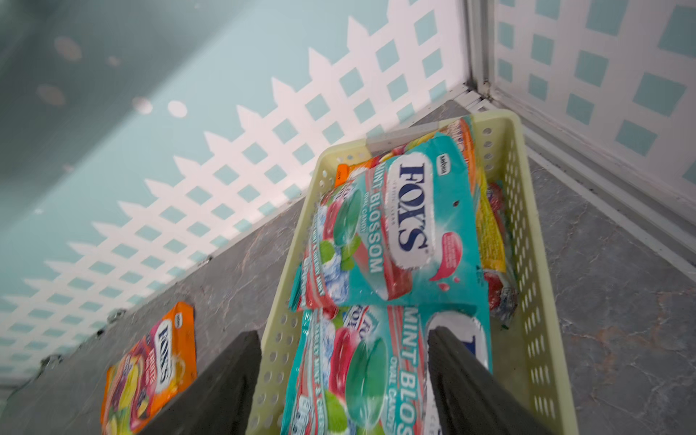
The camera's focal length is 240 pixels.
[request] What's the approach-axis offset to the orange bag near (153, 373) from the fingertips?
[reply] The orange bag near (153, 373) is 6.0 inches ahead.
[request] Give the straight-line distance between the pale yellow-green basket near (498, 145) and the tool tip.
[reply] About 9.3 inches.
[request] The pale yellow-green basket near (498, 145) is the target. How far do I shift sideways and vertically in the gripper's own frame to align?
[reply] It's 5.9 inches right and 1.4 inches up in the gripper's frame.
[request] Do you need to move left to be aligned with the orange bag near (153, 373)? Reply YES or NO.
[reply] YES
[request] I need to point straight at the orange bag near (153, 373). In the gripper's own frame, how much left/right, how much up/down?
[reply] The in-plane displacement from the gripper axis to the orange bag near (153, 373) amounts to 10.9 inches left and 10.5 inches down.
